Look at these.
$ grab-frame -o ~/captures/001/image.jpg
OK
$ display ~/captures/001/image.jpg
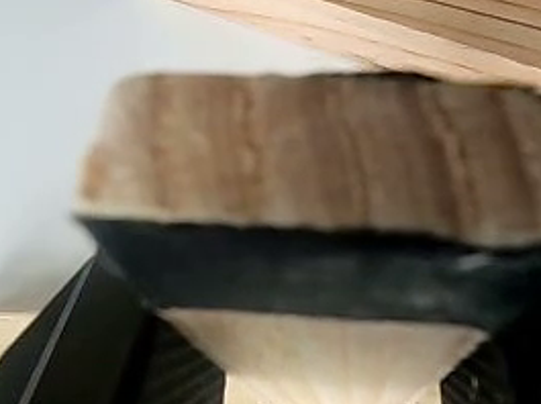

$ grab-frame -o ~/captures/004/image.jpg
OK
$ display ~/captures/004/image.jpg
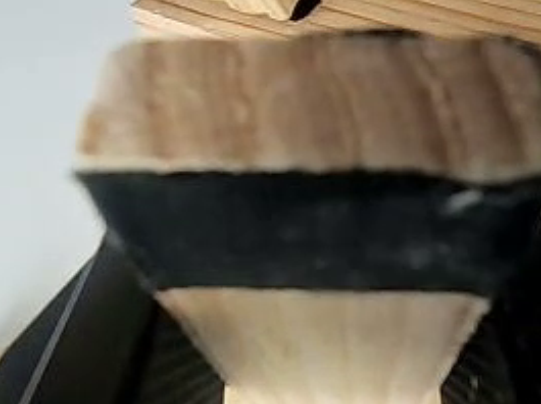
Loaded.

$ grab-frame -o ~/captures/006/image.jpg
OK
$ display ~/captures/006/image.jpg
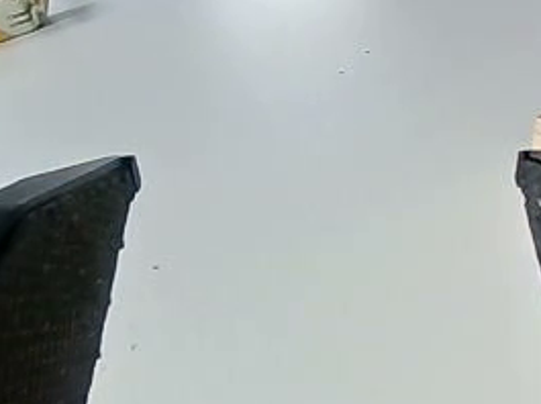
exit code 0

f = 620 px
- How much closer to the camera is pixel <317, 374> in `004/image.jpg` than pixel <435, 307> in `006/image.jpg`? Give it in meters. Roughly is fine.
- 0.16 m
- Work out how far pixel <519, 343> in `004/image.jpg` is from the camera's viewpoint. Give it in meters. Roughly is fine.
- around 0.06 m
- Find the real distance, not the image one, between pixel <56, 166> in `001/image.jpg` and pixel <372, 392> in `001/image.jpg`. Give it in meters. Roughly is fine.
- around 0.16 m
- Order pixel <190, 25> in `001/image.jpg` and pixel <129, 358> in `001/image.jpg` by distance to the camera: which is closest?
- pixel <129, 358> in `001/image.jpg`
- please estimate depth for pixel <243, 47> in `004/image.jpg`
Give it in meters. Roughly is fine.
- around 0.05 m
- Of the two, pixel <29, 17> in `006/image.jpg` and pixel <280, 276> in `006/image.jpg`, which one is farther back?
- pixel <29, 17> in `006/image.jpg`
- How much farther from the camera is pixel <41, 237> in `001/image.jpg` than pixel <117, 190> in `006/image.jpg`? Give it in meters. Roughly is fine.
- 0.10 m
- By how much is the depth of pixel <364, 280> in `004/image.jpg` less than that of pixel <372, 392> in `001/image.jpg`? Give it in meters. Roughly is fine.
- 0.03 m
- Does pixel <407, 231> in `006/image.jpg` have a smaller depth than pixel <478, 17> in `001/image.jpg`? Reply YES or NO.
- NO
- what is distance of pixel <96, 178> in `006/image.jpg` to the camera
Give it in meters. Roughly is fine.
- around 0.09 m
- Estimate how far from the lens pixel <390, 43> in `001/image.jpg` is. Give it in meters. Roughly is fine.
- around 0.19 m
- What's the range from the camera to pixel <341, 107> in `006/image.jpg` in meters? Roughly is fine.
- around 0.37 m
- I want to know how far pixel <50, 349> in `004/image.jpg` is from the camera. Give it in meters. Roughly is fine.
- around 0.07 m
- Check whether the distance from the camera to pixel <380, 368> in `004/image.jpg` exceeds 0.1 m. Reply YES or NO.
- NO
